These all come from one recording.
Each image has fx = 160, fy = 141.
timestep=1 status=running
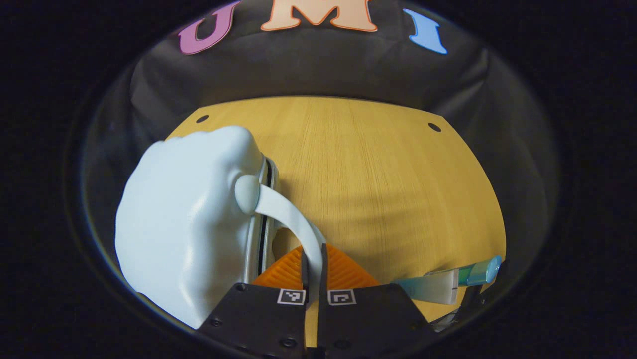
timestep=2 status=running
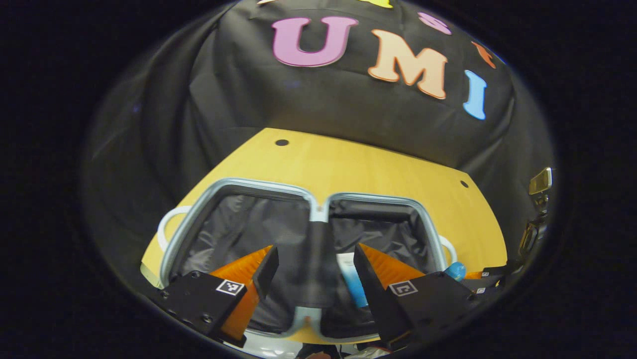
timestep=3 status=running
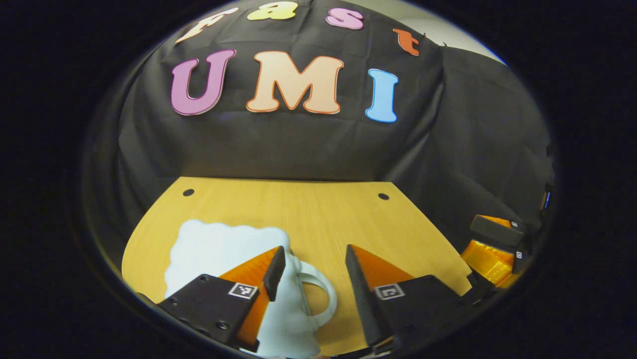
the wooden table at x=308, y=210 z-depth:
0.517 m
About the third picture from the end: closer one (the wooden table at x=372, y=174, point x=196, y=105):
the wooden table at x=372, y=174
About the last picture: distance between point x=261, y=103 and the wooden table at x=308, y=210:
0.451 m
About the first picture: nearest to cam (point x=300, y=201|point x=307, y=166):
point x=300, y=201
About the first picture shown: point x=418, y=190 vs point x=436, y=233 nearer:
point x=436, y=233
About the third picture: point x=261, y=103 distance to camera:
0.467 m
